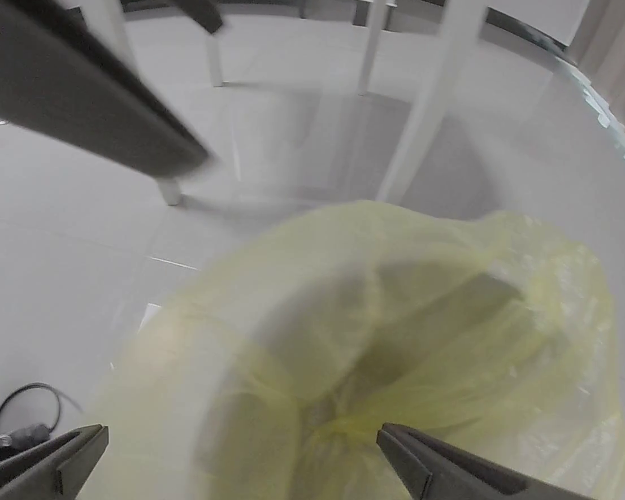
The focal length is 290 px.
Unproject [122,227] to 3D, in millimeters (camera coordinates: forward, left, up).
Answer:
(405, 298, 43)

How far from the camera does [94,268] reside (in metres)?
0.362

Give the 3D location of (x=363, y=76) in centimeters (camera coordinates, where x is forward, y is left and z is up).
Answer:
(62.6, -12.7, 38.4)

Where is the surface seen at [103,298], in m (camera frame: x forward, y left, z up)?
(0.340, 0.291, -0.063)

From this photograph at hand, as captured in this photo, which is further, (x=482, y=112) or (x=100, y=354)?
(x=482, y=112)

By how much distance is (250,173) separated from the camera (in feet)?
1.605

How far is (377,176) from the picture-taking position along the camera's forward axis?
0.520 m

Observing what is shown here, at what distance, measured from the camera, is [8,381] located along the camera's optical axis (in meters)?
0.248

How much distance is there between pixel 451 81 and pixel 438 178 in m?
0.286

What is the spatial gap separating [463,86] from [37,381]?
116.2 cm

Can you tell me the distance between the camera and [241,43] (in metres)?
0.778

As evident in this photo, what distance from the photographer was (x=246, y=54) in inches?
28.94

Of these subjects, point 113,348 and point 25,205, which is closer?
point 113,348

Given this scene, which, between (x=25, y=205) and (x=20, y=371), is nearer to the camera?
(x=20, y=371)

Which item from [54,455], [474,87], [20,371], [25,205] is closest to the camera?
[54,455]

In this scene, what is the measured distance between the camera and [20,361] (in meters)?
0.267

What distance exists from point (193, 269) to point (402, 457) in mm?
372

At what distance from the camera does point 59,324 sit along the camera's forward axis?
0.308m

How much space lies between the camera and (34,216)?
0.396m

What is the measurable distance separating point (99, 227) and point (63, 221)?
8.7 centimetres

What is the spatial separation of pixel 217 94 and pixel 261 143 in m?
0.216

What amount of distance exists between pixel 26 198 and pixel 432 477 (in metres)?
0.718

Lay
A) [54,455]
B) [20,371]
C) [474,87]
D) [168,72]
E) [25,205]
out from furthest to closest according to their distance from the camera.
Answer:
[474,87] > [168,72] > [25,205] > [20,371] > [54,455]
